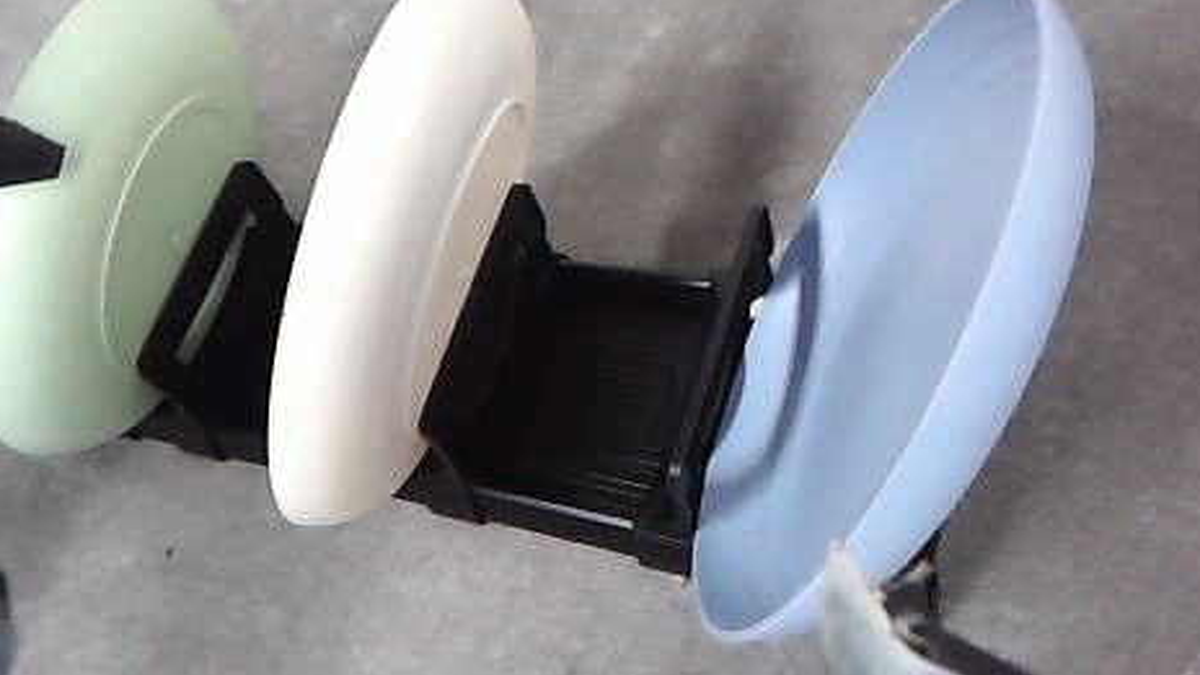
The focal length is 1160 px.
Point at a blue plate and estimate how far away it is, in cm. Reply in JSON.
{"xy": [909, 309], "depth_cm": 35.3}
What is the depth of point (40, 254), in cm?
39.0
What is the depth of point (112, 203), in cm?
41.4
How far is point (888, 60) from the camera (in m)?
0.49
